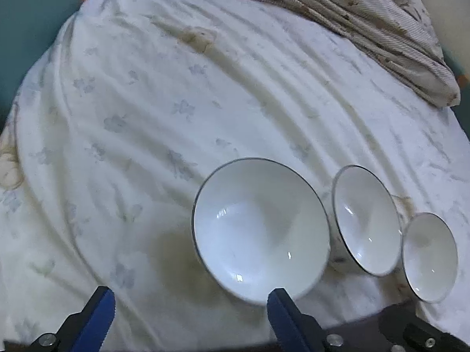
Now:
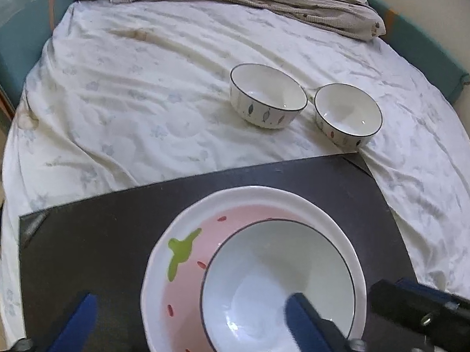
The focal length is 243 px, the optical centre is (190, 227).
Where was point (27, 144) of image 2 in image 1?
[7, 218]
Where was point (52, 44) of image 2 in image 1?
[72, 26]
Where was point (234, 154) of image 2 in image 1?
hidden
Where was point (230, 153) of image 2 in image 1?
hidden
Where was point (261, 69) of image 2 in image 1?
[364, 175]
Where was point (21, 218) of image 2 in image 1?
[7, 342]
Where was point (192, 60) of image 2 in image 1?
[268, 112]
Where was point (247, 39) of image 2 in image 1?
[335, 90]
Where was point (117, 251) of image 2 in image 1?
out of view
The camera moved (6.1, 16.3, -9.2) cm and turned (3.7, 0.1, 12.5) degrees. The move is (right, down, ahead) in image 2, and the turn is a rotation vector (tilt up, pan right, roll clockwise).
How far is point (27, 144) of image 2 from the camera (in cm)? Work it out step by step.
Match in image 1: (7, 218)
Lens distortion: too large to triangulate
Estimated depth ~ 28.1 cm
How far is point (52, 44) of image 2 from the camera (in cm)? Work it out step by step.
Match in image 1: (72, 26)
Lens distortion: too large to triangulate
Estimated depth ~ 38.3 cm
